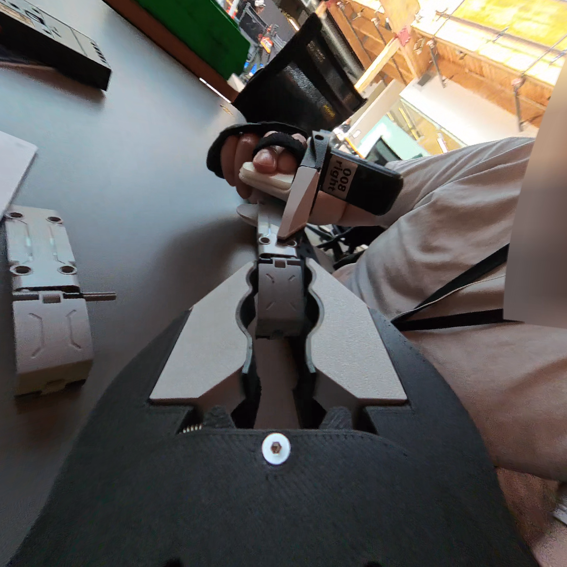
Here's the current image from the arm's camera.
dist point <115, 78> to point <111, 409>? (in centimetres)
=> Roughly 43.1cm.
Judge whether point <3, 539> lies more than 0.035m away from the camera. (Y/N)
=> Y.
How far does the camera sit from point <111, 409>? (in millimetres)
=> Roughly 61mm.
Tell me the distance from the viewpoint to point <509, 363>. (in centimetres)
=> Roughly 23.5cm.
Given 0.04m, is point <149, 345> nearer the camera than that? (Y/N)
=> N.
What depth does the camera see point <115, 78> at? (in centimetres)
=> Roughly 31.3cm.
